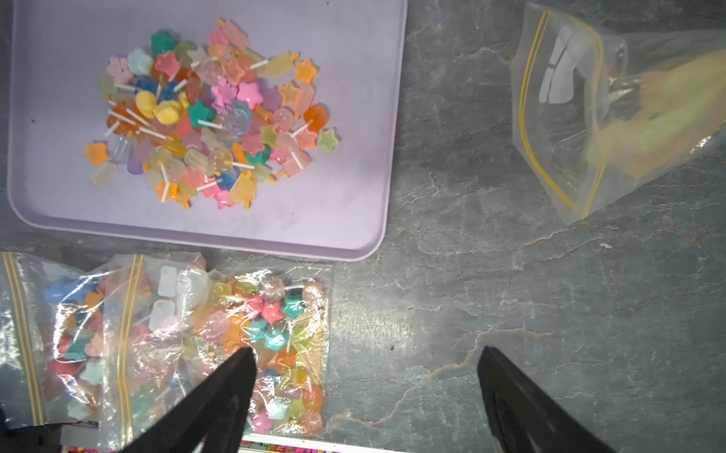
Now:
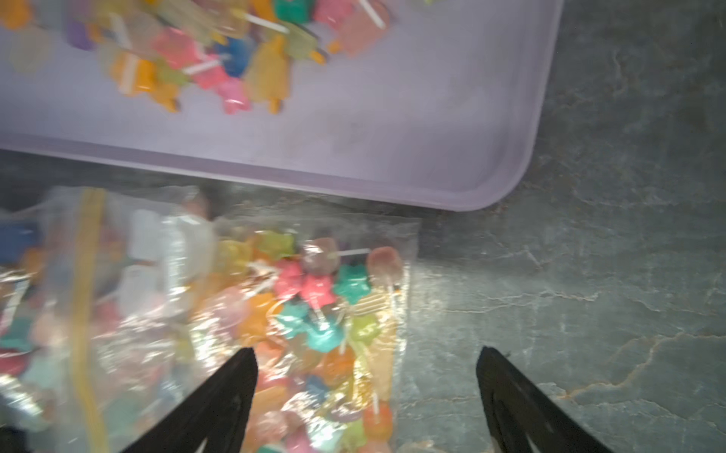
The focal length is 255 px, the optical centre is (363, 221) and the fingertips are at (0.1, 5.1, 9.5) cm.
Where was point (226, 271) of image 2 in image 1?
[216, 301]
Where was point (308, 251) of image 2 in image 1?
[266, 287]
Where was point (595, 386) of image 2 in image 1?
[447, 366]
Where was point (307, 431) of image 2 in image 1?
[265, 405]
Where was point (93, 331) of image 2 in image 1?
[132, 341]
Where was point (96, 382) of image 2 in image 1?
[130, 376]
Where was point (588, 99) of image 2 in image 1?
[419, 197]
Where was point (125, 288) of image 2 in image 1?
[153, 314]
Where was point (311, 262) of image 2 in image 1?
[267, 294]
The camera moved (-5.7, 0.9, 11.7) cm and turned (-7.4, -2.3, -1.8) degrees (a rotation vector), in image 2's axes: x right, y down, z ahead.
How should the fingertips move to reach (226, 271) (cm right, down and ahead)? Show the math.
In image 1: (216, 301)
Lens distortion: small, but non-square pixels can throw off triangulation
Depth by eye ≈ 14.6 cm
Right of the camera ≈ -7.9 cm
Down from the camera ≈ 2.7 cm
From the fingertips = (right, down, depth) - fingertips = (-7.9, 2.7, 14.6) - (0.1, 5.1, 9.5) = (-8.0, -2.4, 5.1) cm
Between the fingers? no
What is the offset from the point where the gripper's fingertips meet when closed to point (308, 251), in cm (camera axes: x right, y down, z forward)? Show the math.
In image 1: (266, 287)
Lens distortion: small
Corrected for the turn = (266, 287) rotated by (7.4, 2.3, 1.8) degrees = (278, 249)
Disparity in x = 278 - 308 = -30 px
Pixels from centre = 278 - 363 = -85 px
Depth = (focal length · move right - pixels from centre · move ahead) / disparity = (255 · (-5.7) - (-85) · 11.7) / (-30) = (-1453.5 - (-994.5)) / (-30) = -459 / (-30) = 15.3 cm
Right of the camera = (x - centre x) · depth / focal length = (308 - 363) · 15.3 / 255 = -3.3 cm
Down from the camera = (y - centre y) · depth / focal length = (251 - 221) · 15.3 / 255 = 1.8 cm
From the fingertips = (right, down, depth) - fingertips = (-3.3, 1.8, 15.3) - (0.1, 5.1, 9.5) = (-3.4, -3.3, 5.8) cm
Between the fingers? no
